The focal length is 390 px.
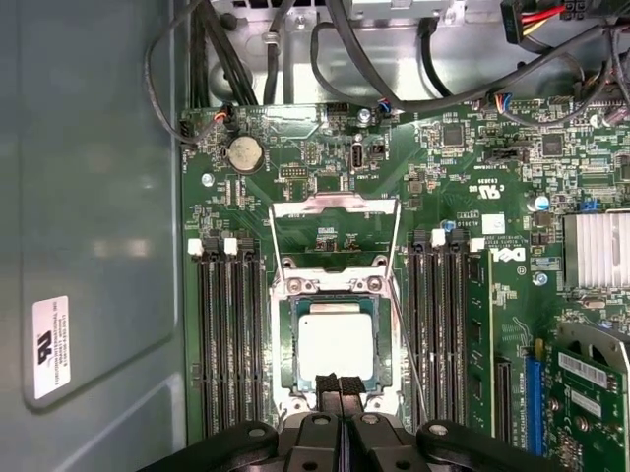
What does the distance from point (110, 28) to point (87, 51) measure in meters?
0.025

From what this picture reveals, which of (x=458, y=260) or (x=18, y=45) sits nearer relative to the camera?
(x=18, y=45)

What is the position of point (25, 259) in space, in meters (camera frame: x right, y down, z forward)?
(-0.087, 0.005, 0.115)

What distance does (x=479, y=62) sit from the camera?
0.796 ft

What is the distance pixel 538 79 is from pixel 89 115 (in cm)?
25.1

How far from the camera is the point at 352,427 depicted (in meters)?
0.111

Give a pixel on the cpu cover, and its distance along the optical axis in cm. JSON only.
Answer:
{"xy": [335, 206], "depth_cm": 23.0}

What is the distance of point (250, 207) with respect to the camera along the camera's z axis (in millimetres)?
233

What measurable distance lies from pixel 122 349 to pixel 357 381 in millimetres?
102

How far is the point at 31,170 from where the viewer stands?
0.387ft

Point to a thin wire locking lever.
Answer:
(406, 339)

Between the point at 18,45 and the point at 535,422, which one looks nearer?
the point at 18,45

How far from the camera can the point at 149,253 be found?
0.645 ft

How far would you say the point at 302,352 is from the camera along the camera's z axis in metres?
0.223

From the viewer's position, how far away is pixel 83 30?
14.4 centimetres

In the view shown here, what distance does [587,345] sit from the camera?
0.182m

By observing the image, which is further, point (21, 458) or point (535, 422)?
point (535, 422)

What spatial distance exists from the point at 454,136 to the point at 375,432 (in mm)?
181

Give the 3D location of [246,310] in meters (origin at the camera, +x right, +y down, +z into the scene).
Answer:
(-0.041, 0.041, 0.232)
